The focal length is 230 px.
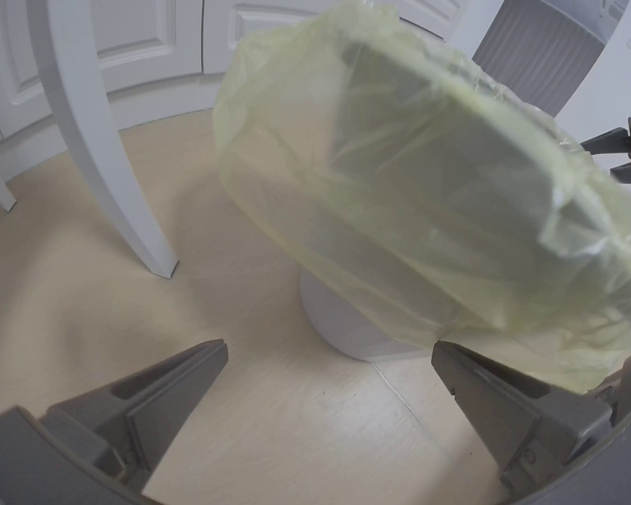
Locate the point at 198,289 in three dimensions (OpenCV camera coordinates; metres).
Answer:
(-0.128, 0.042, 0.235)

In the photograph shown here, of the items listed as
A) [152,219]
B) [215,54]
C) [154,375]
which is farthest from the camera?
[215,54]

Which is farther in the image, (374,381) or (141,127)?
(141,127)

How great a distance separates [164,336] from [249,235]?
153 mm

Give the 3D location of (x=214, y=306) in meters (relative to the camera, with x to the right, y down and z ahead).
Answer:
(-0.108, 0.059, 0.231)

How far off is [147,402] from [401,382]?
0.258 metres

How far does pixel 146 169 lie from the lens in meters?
0.298

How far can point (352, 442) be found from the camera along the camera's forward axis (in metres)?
0.190

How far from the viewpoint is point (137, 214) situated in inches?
5.87

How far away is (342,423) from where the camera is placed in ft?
0.654

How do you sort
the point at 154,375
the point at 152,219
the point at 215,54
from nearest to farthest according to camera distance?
the point at 154,375 < the point at 152,219 < the point at 215,54

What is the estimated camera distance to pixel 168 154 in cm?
32.4

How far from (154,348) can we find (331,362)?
181mm

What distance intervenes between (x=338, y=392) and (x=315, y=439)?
5.3 cm

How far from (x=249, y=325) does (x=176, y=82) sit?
17.59 inches

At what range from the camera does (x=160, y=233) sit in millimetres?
189

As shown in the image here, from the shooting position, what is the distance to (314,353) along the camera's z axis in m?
0.231

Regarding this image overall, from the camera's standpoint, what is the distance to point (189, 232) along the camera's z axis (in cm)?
26.6

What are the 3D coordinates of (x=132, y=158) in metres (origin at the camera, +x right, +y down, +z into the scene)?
(-0.312, -0.152, 0.302)

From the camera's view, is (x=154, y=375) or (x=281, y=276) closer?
(x=154, y=375)

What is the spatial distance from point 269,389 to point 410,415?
0.519 feet

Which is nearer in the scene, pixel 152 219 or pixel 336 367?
pixel 152 219

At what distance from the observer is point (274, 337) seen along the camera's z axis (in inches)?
9.06
